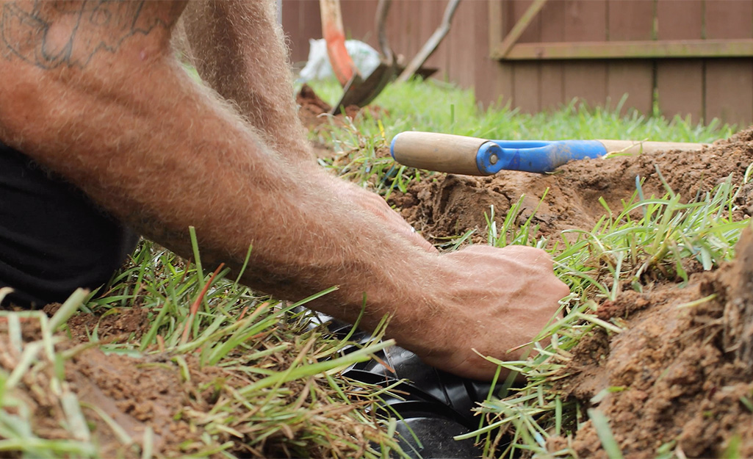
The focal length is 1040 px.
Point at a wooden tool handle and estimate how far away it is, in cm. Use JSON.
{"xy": [438, 152], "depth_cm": 116.7}
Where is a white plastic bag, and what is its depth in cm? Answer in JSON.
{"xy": [325, 66], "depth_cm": 335.9}
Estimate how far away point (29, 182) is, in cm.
88.2
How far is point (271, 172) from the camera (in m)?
0.861
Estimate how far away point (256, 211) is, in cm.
84.6
